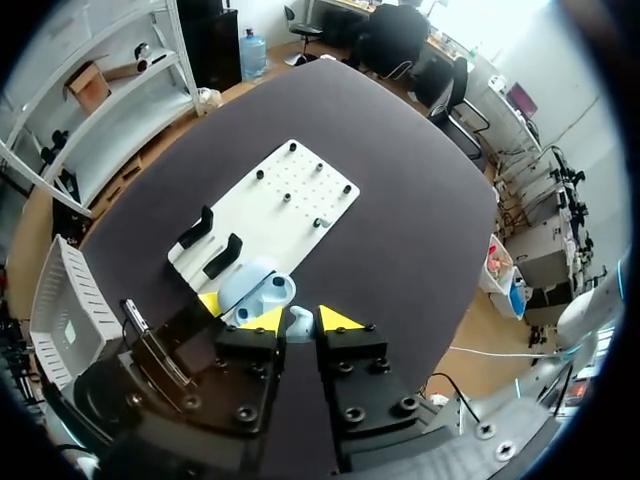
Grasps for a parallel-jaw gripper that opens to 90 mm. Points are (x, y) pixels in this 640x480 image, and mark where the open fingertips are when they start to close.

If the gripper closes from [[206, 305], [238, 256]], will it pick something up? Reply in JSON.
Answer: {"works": false, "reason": "finger_hits_object"}

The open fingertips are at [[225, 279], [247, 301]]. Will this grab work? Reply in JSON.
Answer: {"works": false, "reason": "misses"}

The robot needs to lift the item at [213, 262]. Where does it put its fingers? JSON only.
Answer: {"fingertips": [[216, 249], [237, 270]]}

